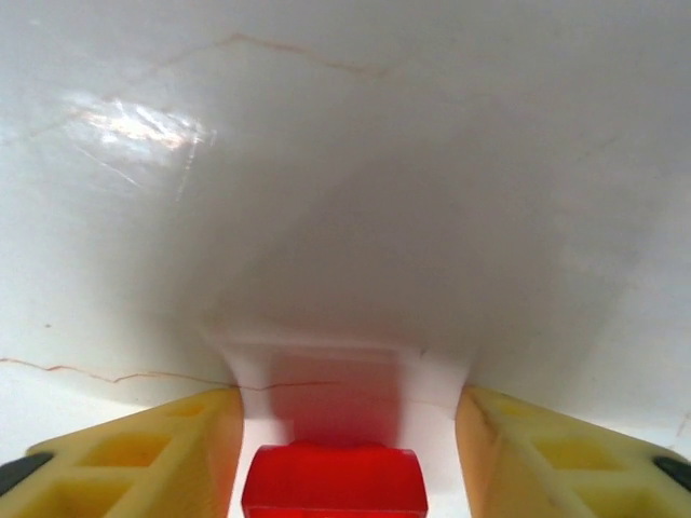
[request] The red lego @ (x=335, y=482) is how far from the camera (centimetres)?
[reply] 7.4 cm
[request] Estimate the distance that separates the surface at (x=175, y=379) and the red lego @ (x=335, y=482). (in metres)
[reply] 0.041 m
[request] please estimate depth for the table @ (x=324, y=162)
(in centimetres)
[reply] 6.2 cm
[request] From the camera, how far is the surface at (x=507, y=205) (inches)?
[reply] 2.6 in
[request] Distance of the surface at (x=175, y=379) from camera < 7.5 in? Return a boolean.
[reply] true
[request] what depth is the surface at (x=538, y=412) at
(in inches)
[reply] 3.1 in
